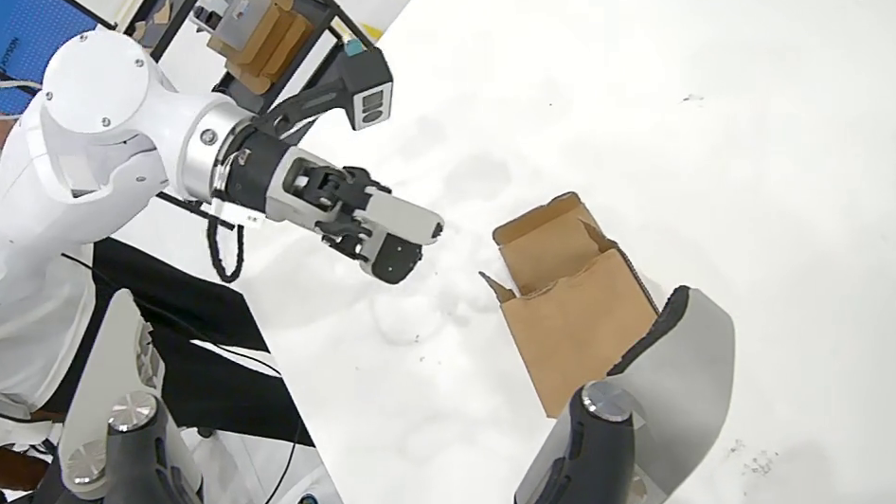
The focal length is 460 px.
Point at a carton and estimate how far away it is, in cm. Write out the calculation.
Pixel: (569, 327)
Endpoints: (509, 331), (633, 267)
Size in pixels = sqrt((633 - 509)^2 + (331 - 267)^2) = 140 px
Real size: about 8.7 cm
Depth = focal length * real size / size in pixels = 460 * 8.7 / 140 = 28.6 cm
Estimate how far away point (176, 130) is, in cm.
30.4
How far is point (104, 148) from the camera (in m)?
0.315
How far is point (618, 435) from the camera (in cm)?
7.4
